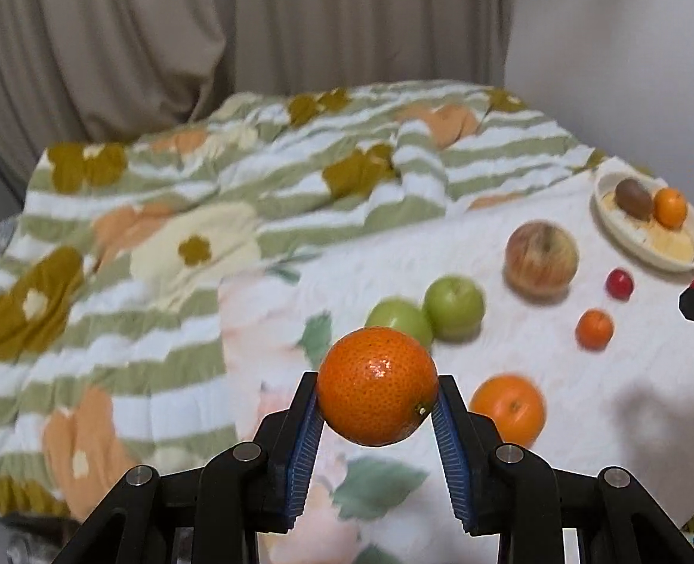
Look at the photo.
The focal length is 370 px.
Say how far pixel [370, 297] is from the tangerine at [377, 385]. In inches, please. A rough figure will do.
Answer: Around 10 in.
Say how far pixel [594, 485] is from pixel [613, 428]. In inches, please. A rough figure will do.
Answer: Around 10 in.
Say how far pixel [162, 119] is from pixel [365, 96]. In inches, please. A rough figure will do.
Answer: Around 28 in.
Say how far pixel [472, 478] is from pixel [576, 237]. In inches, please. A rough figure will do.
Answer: Around 16 in.
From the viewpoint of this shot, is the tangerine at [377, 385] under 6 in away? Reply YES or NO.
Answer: YES
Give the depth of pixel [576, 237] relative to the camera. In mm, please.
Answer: Roughly 379 mm.
